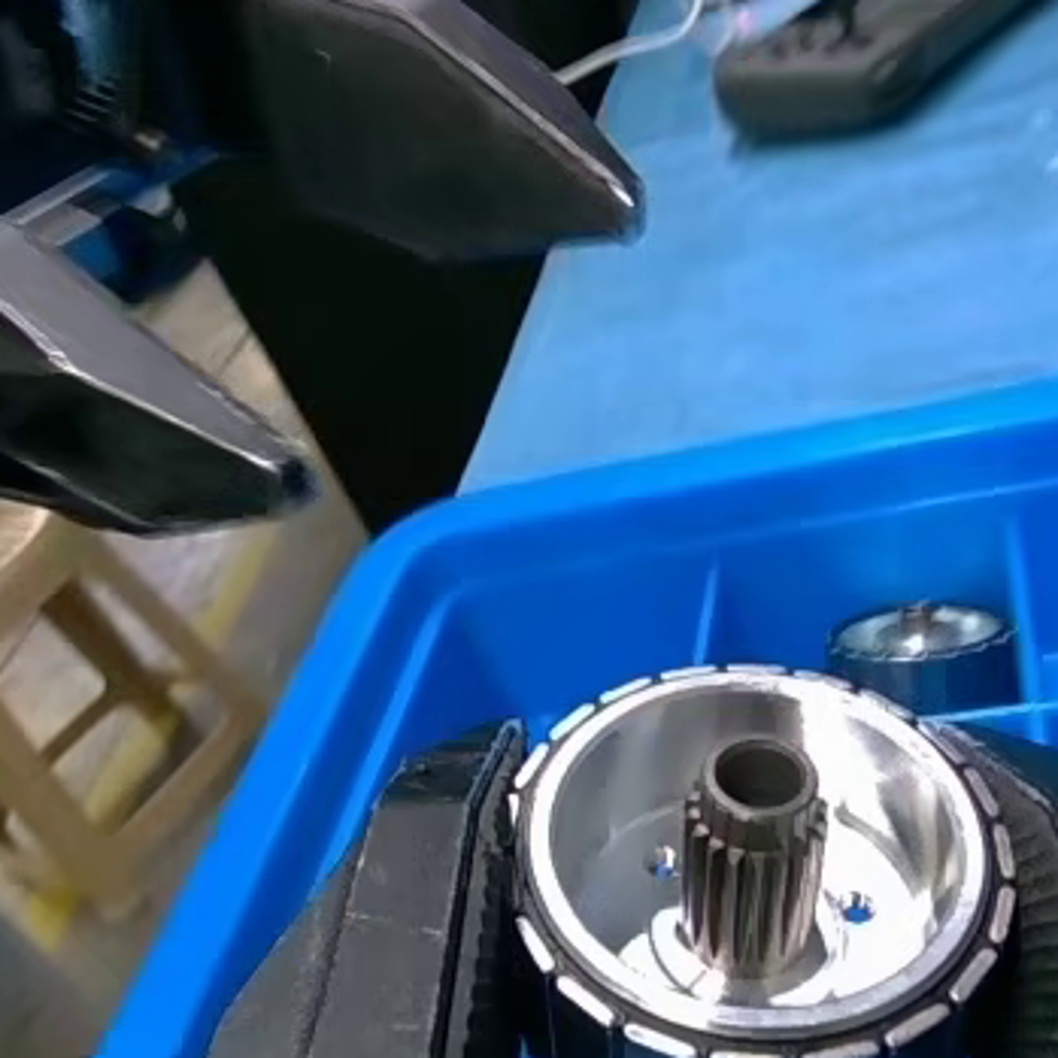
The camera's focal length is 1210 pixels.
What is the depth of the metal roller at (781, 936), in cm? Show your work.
Actual size: about 3.0 cm
Edges: (519, 936), (1004, 936)
Apparent size = 1004 - 519 = 485 px
Depth = focal length * actual size / apparent size = 1210 * 3.0 / 485 = 7.5 cm
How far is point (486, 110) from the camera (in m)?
0.125
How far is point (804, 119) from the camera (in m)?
0.494
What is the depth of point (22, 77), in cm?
13.2
